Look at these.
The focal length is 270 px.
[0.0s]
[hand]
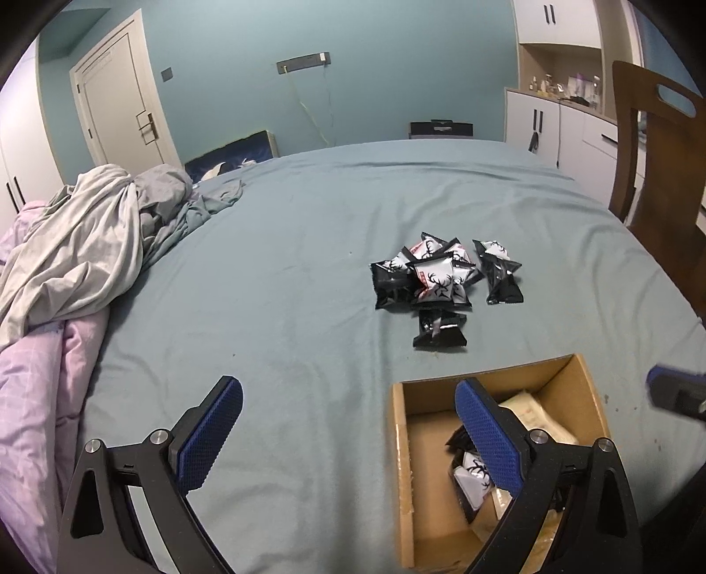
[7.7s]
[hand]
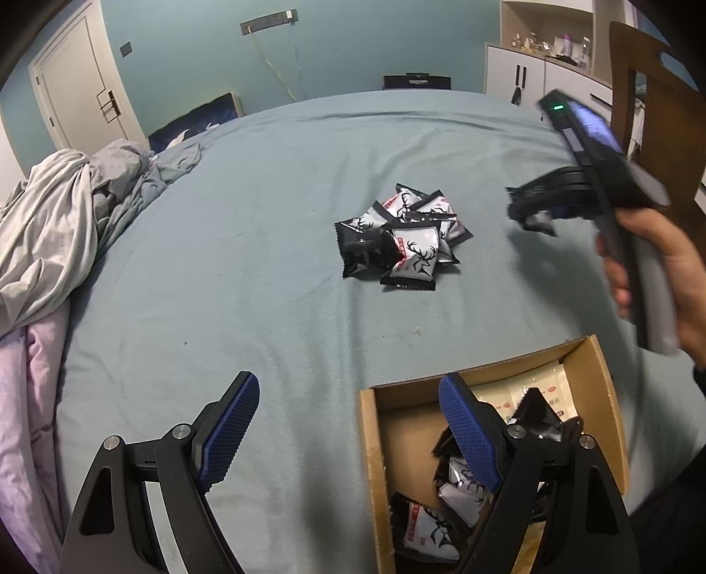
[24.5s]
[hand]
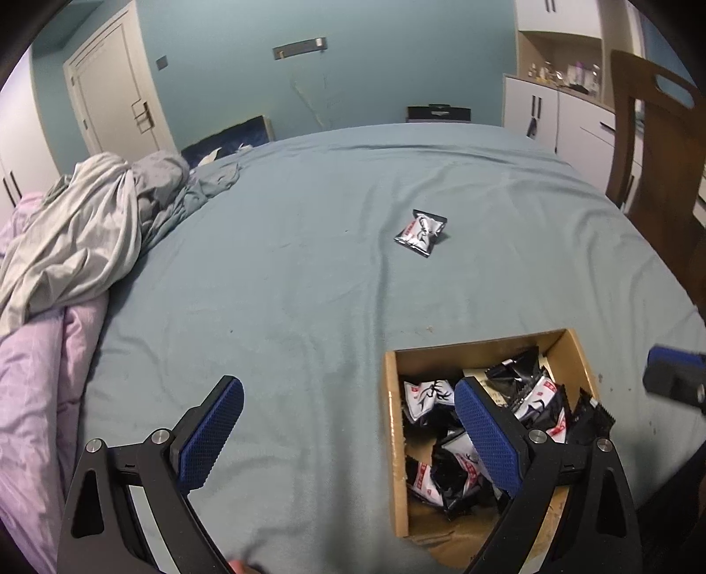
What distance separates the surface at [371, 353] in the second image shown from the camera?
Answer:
about 22.3 cm
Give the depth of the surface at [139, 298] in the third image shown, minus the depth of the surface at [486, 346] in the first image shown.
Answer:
11.8 cm
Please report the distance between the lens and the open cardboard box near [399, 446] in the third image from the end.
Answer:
about 14.8 cm
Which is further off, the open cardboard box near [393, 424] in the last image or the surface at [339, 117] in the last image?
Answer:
the surface at [339, 117] in the last image
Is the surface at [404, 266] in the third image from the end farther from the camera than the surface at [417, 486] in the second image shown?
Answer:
yes
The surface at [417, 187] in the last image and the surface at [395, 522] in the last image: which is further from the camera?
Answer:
the surface at [417, 187] in the last image
